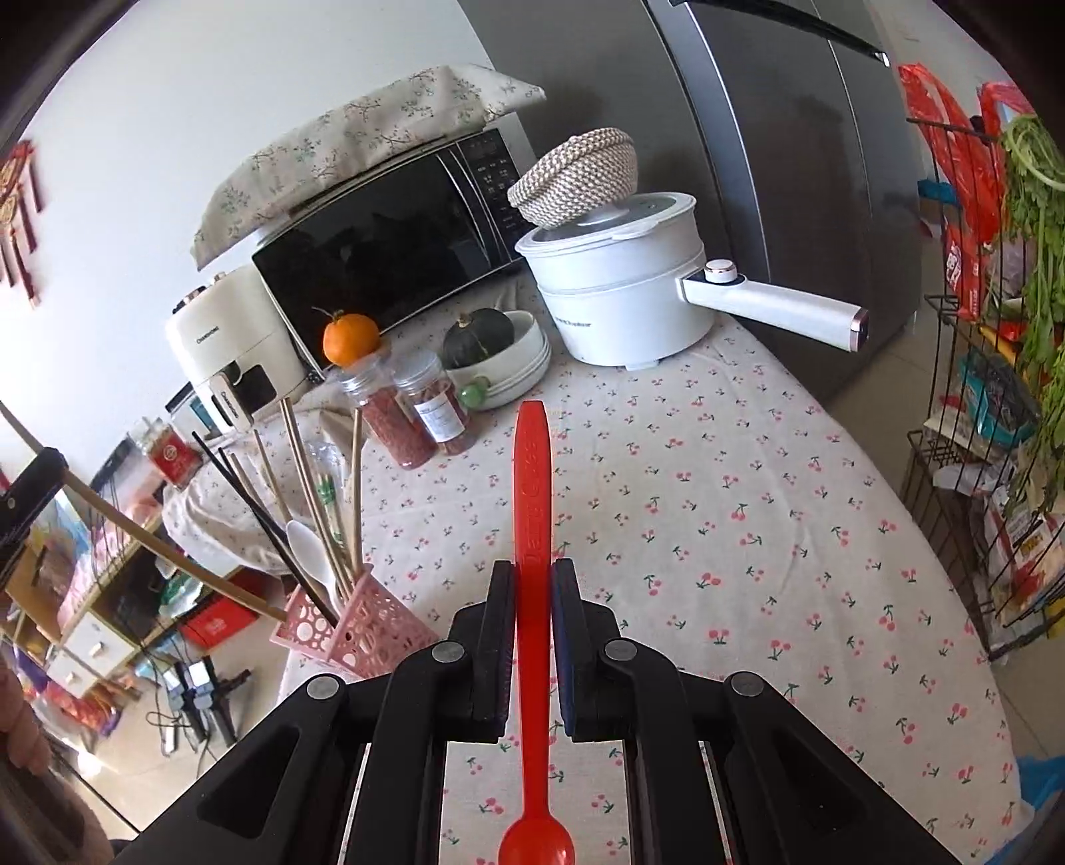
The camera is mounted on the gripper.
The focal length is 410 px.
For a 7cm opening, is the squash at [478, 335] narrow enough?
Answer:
No.
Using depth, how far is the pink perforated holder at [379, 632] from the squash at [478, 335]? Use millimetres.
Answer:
378mm.
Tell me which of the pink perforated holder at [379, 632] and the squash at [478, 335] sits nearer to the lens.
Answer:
The pink perforated holder.
